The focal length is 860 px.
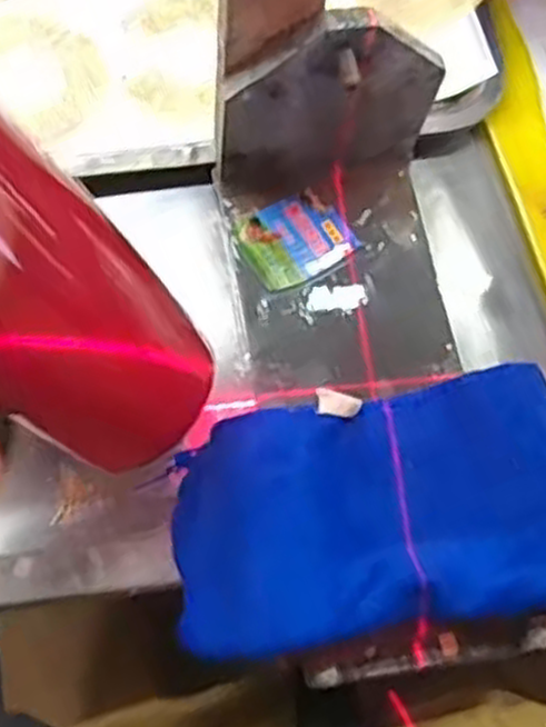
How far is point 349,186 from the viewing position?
1.448ft

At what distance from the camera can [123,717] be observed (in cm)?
47.8

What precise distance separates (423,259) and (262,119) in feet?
0.39

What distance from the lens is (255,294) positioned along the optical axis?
422 mm

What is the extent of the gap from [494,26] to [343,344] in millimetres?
204

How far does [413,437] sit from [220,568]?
9.9 centimetres

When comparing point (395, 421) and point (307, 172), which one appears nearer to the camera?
point (395, 421)

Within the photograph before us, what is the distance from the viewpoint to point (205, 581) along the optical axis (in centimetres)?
36.9

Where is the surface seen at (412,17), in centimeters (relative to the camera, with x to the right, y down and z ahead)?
(7.9, -19.8, 48.4)

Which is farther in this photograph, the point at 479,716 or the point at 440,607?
the point at 479,716

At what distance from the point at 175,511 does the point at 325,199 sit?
0.568 feet

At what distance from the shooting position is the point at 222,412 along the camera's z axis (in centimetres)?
42.0

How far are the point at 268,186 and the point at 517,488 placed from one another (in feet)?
0.62

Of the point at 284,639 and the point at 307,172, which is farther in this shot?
the point at 307,172

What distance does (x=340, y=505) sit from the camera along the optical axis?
36.2cm

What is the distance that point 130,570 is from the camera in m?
0.39

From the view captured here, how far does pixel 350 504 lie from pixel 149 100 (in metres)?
0.24

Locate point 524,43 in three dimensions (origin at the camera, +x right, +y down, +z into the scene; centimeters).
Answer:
(13.9, -17.7, 47.5)

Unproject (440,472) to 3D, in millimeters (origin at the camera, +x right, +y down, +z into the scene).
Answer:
(70, 46, 370)

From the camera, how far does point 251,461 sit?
0.37 metres

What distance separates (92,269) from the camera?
313 millimetres
